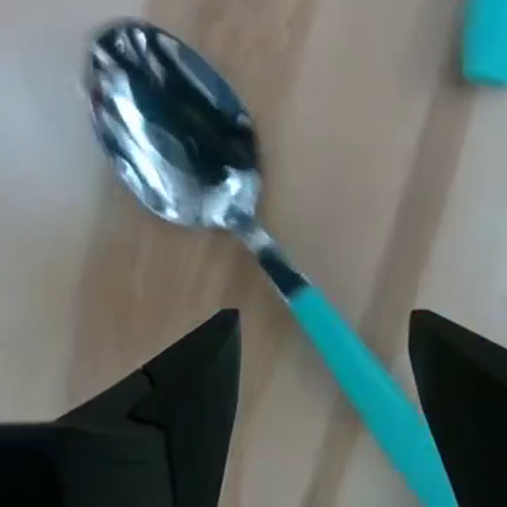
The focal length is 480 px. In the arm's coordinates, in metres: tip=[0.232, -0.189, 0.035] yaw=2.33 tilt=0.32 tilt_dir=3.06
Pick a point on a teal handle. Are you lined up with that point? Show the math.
Teal handle: at (392, 418)
Spot straight below the gripper: (295, 303)
Error right in the picture ≈ 0.031 m
Error up in the picture ≈ -0.038 m
Picture right, in the arm's axes = (cos(yaw), sin(yaw)) = (cos(2.33), sin(2.33)) = (-0.688, 0.725)
Picture up, in the arm's axes = (-sin(yaw), cos(yaw)) = (-0.725, -0.688)
Move = error right · picture right + error up · picture up = 0.031 · (-0.688, 0.725) + (-0.038) · (-0.725, -0.688) = (0.006, 0.049) m
Goal = tip + move = (0.232, -0.189) + (0.006, 0.049) = (0.238, -0.140) m
Length of the move = √(0.006² + 0.049²) = 0.049 m
Lined up (within 0.02 m)? 0.049 ≥ 0.02, so no
